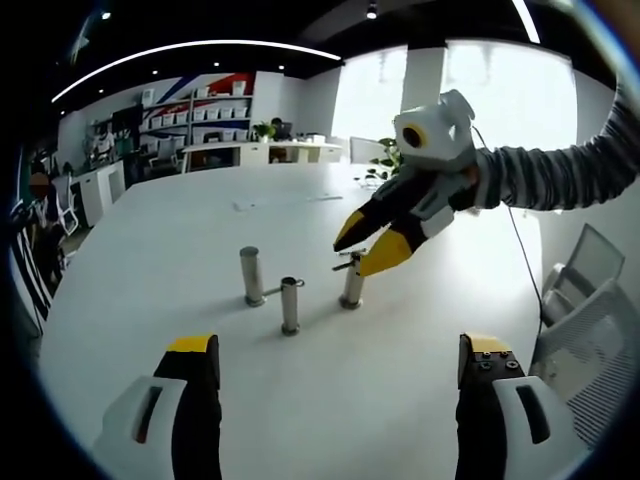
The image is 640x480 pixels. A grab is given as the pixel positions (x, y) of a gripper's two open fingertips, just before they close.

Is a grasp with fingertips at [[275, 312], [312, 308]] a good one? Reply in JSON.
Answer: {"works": true}

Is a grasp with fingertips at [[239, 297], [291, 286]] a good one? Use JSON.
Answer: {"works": false, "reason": "misses"}

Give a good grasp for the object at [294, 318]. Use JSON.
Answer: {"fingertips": [[264, 313], [319, 299]]}

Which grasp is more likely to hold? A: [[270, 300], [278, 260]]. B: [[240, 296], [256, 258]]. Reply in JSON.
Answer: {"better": "B", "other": "slips"}

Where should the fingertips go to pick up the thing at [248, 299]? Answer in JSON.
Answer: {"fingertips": [[224, 272], [281, 281]]}

